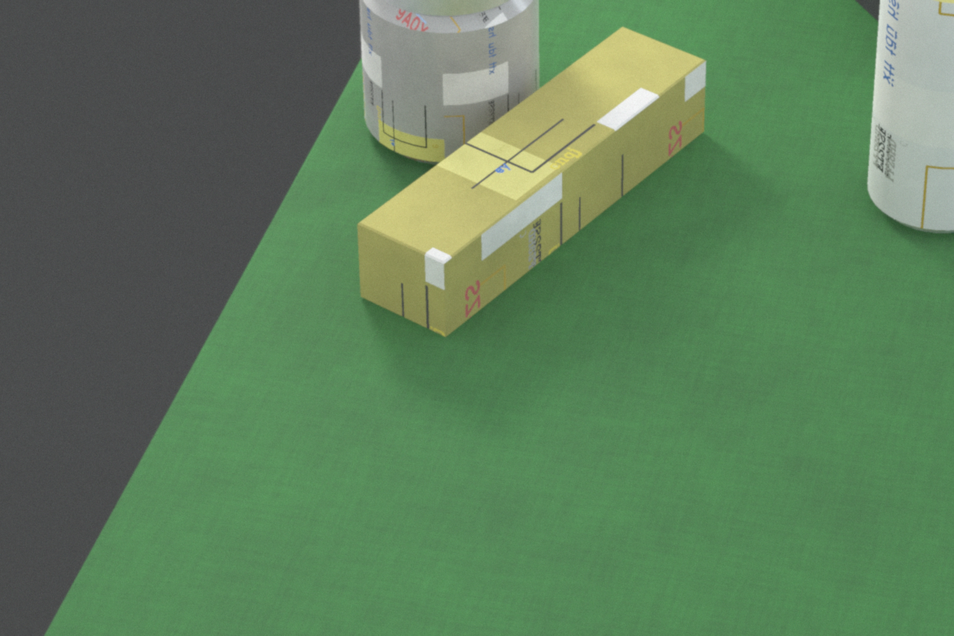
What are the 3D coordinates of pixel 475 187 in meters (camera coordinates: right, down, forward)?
(-0.001, -0.057, 1.449)

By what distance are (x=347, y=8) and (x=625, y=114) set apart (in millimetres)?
1911

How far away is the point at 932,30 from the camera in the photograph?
1416 millimetres

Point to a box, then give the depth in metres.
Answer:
[531,181], 1.452 metres

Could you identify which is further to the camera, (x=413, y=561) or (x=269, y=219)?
(x=269, y=219)

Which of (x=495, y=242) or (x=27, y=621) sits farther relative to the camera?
(x=27, y=621)

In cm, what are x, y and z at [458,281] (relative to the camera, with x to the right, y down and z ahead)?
(-0.8, -1.5, 142.3)

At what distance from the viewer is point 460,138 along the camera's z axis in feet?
4.97

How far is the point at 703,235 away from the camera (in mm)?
1487

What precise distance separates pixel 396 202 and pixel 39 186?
5.727 feet

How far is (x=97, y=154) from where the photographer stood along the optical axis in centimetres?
318.4

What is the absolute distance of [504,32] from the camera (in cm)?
149.1

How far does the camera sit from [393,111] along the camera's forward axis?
1.52 meters

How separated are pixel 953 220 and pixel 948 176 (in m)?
0.02

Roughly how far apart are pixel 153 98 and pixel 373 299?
6.033 feet

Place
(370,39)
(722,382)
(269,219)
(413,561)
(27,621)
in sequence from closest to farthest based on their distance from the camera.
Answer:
(413,561) → (722,382) → (370,39) → (27,621) → (269,219)

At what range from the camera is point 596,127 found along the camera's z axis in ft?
4.87

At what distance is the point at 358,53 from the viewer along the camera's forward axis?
130.46 inches
